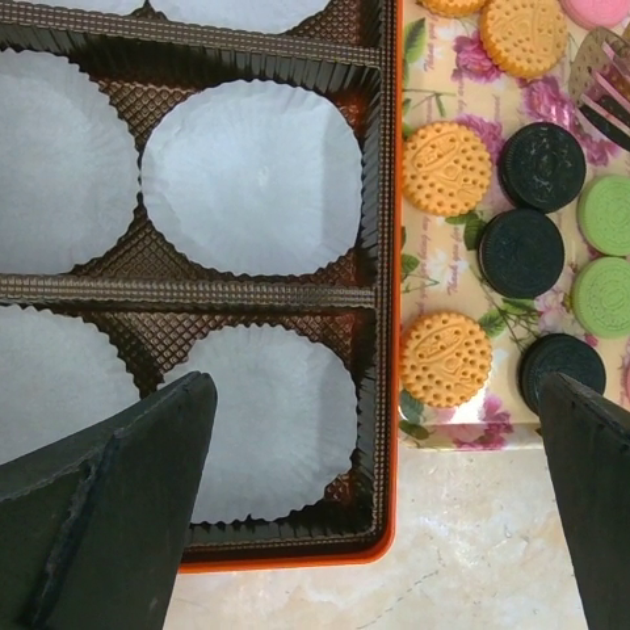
Question: With 12 o'clock as straight ahead, which is closer to the direction of the paper cup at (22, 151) for a viewer in front of the camera looking back at it: 3 o'clock or 9 o'clock?
1: 9 o'clock
2: 3 o'clock
Answer: 2

Question: If an object at the centre and the paper cup were listed from left to right, would the paper cup be listed before or after the centre object?
1: after
2: before
Answer: 2

Question: Left or right: which direction should I push the flowered rectangular tray at (460, 91) to widen its gap from the photo's centre line?
1: left
2: right
Answer: 2

